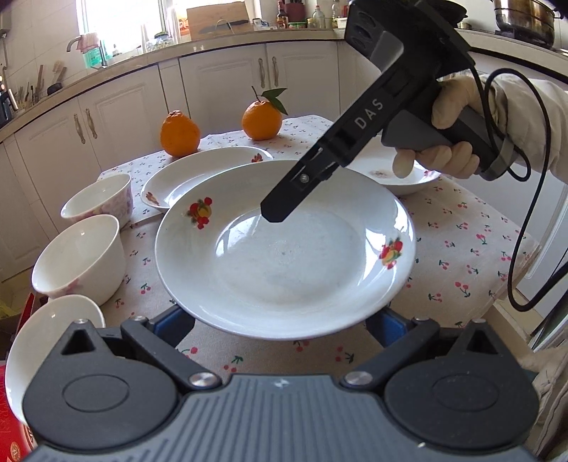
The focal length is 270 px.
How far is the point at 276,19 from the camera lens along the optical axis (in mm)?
1199

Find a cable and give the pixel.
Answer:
(530,213)

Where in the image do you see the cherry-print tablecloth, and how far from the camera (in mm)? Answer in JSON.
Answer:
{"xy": [460, 248], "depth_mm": 226}

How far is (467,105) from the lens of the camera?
0.149 m

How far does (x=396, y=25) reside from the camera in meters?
0.120

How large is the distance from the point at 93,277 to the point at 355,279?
0.203m

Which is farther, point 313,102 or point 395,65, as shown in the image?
point 313,102

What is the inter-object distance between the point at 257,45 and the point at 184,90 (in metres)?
0.374

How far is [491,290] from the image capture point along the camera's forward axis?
180 mm

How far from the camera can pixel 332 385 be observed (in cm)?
5.5

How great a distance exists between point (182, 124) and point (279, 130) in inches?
8.44

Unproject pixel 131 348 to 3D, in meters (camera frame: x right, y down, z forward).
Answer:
(-0.054, 0.040, 0.079)

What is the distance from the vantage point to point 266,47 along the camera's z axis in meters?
0.940

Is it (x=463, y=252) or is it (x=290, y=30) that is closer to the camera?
(x=463, y=252)

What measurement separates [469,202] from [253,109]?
1.342ft

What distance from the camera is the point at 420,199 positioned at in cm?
30.0

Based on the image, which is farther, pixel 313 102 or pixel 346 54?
pixel 313 102

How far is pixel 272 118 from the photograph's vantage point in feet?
1.571

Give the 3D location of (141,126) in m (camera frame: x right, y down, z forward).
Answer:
(-0.594, -0.477, 0.941)
